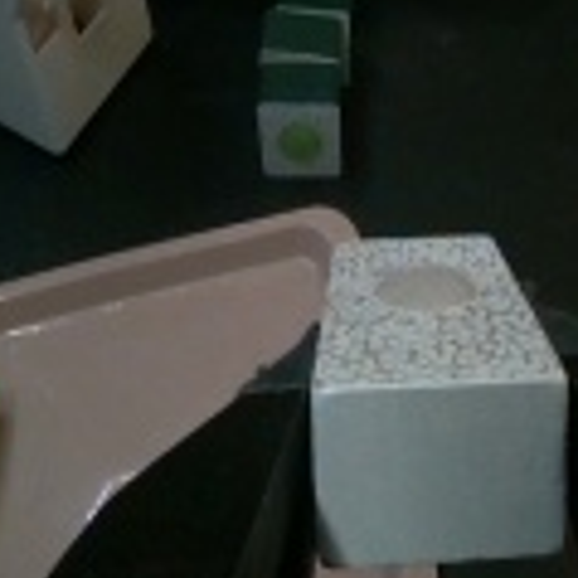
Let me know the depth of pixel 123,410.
0.359 m
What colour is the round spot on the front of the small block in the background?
Light green
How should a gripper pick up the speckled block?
Grip it by its opposite flat sides
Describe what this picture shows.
A white block with a speckled top sits beside a pink tray on a dark surface, with a green and white block and a pale box-like object further back.
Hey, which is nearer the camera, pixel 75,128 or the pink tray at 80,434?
the pink tray at 80,434
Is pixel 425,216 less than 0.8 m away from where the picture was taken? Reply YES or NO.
YES
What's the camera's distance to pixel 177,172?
0.418 m
